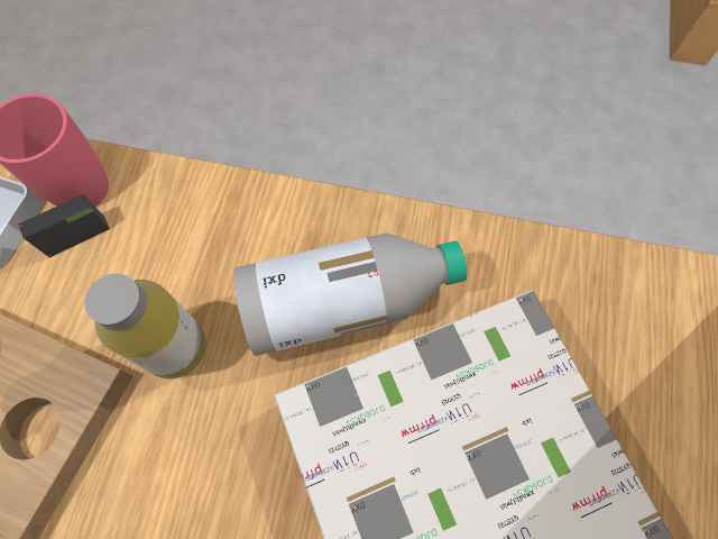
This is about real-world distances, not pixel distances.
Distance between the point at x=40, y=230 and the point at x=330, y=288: 0.22 meters
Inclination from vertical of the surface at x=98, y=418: 1°
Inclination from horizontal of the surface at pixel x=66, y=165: 89°
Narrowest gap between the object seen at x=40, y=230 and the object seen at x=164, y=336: 0.09 meters
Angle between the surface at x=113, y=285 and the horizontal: 0°
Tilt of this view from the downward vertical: 22°
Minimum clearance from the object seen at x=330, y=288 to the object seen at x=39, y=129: 0.14 meters
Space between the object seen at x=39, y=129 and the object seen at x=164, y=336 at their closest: 0.11 meters
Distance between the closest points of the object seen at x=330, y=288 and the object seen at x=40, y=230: 0.12 meters
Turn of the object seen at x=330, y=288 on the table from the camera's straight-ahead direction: 77°
